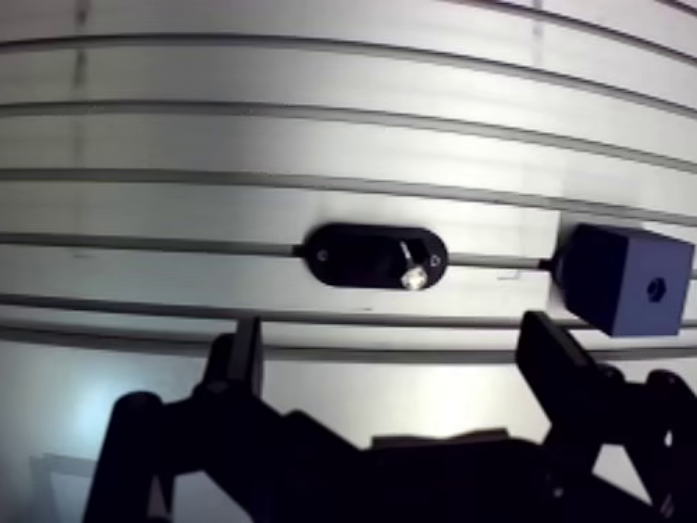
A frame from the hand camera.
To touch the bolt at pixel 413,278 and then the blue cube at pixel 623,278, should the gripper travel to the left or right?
right
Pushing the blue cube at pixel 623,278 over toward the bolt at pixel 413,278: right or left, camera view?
left
